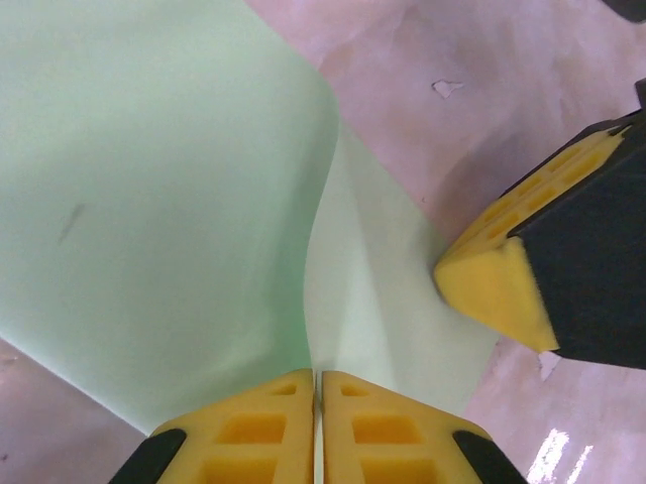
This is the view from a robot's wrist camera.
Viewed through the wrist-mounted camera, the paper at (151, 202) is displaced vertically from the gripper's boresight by 4.0 cm up.
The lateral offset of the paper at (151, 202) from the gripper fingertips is 4.0 cm left.
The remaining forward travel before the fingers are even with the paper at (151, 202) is 2.0 cm.
